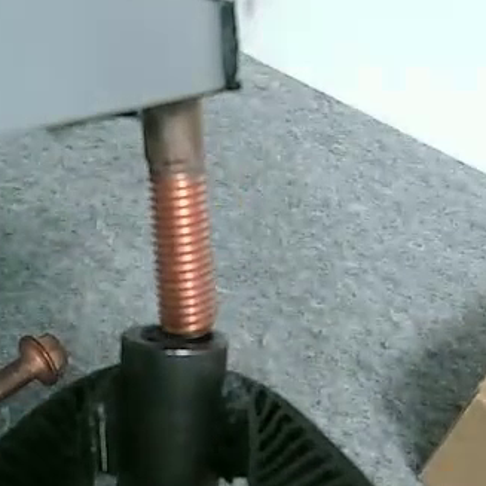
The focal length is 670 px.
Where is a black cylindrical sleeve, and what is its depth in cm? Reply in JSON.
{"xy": [165, 421], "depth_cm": 11.1}
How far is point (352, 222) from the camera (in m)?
0.380
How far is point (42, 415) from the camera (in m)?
0.105
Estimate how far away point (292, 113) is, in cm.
47.2
